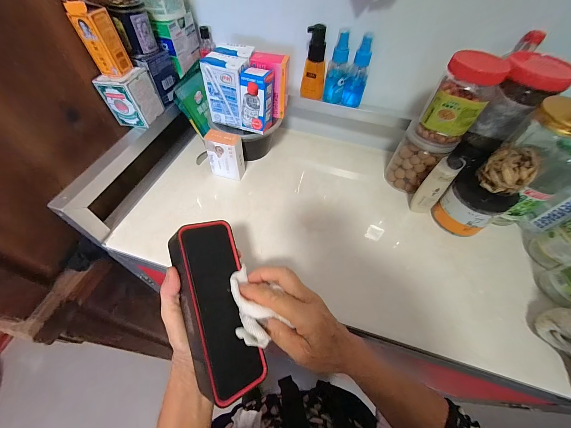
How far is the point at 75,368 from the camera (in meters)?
1.132

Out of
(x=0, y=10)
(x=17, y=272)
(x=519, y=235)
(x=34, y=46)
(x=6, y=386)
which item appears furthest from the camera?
(x=6, y=386)

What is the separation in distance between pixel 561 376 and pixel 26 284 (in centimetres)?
73.9

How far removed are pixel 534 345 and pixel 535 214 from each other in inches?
8.54

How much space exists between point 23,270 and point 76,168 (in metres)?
0.162

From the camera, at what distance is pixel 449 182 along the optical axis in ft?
1.244

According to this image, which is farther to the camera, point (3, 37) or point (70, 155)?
point (70, 155)

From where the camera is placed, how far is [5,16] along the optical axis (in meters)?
0.259

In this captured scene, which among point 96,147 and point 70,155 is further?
point 96,147

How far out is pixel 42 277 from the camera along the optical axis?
1.212 ft

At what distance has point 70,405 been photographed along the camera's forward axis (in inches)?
44.56

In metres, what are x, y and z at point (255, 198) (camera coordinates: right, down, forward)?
(-0.057, -0.029, 0.458)

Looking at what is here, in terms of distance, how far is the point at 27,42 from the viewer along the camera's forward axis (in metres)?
0.282

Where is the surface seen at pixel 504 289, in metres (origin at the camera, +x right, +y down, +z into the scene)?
(0.328, 0.113, 0.360)

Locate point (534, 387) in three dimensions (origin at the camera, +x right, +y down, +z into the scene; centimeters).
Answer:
(31.4, 21.9, 30.3)

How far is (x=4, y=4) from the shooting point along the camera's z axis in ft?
0.841

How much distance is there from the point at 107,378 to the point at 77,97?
139.0 cm

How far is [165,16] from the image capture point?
15.62 inches

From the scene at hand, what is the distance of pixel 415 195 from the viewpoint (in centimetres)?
42.7

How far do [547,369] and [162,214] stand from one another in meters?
0.603

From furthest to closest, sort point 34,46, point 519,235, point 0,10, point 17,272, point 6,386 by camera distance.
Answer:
point 6,386 → point 519,235 → point 17,272 → point 34,46 → point 0,10

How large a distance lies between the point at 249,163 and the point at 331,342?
37.7cm
